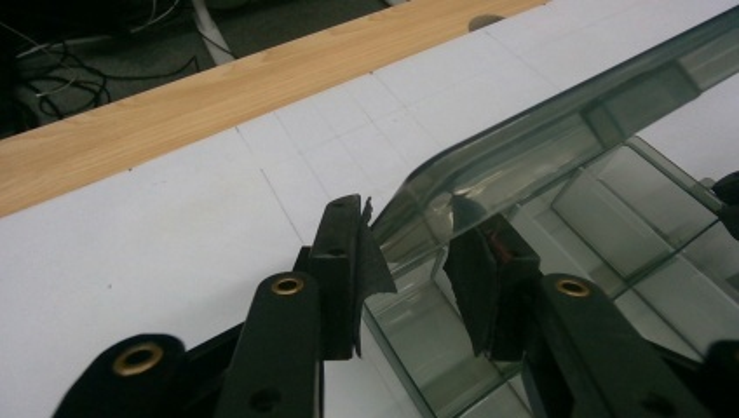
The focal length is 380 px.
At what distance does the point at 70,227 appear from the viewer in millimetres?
243

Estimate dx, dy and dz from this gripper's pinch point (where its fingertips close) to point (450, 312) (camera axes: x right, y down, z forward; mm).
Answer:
(36, 51, 100)

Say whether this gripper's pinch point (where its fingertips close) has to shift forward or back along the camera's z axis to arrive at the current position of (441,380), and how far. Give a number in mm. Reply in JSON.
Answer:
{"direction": "forward", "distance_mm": 81}

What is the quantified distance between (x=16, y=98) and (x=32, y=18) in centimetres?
28.7

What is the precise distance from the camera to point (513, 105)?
301mm

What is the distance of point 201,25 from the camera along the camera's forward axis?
1.408m

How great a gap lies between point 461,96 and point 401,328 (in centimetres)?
19.3

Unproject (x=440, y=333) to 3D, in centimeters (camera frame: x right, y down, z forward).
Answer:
(3.8, 6.8, 20.7)

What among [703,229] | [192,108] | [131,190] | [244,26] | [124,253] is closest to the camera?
[703,229]

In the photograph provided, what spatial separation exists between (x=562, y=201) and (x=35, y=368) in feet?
1.026

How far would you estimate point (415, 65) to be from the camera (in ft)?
1.074

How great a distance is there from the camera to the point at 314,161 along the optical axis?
0.891ft

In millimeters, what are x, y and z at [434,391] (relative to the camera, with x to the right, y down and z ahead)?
(33, 92, 192)

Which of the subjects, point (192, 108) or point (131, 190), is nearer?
point (131, 190)

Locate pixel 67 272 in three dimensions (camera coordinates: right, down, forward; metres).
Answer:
(-0.183, 0.038, 0.227)

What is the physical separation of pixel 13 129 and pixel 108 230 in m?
1.539

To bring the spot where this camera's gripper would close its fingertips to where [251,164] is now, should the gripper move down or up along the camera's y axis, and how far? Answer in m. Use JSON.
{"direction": "up", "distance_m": 0.040}

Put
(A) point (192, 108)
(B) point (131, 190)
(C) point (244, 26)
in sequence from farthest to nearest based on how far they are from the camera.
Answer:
(C) point (244, 26) → (A) point (192, 108) → (B) point (131, 190)

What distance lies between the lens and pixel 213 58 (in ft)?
4.518

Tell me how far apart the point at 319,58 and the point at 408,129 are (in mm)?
134

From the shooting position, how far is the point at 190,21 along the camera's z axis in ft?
5.007

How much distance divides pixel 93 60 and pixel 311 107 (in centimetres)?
158.4

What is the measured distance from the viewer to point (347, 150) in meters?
0.277

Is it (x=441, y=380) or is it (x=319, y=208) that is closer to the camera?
(x=441, y=380)

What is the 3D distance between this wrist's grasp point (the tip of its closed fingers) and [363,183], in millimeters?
150

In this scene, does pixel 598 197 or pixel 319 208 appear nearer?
pixel 598 197

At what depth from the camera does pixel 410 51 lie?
14.20 inches
